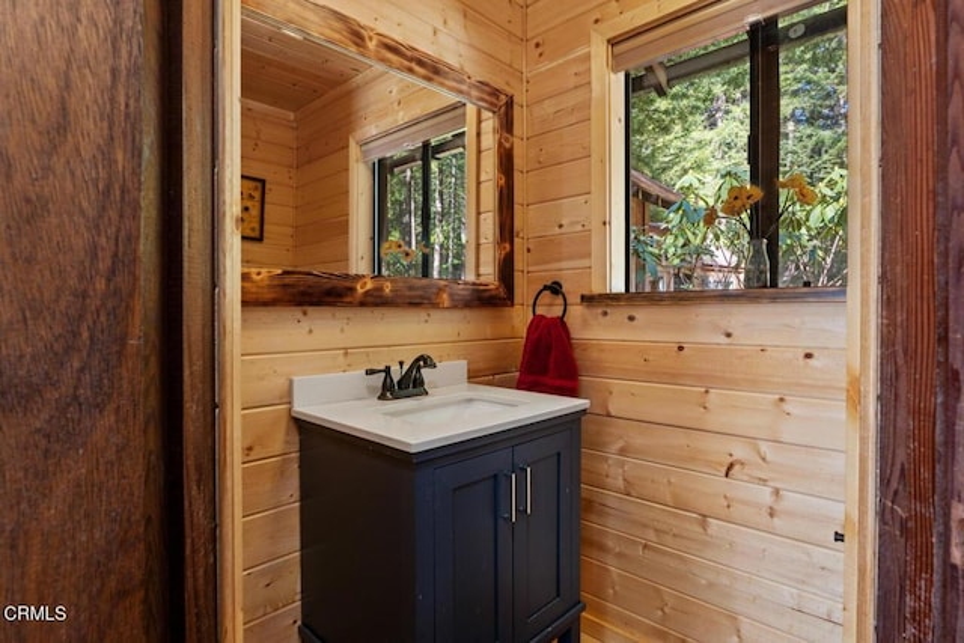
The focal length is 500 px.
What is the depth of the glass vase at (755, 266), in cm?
155.8
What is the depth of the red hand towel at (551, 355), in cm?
186.7
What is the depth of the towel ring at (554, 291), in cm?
196.0
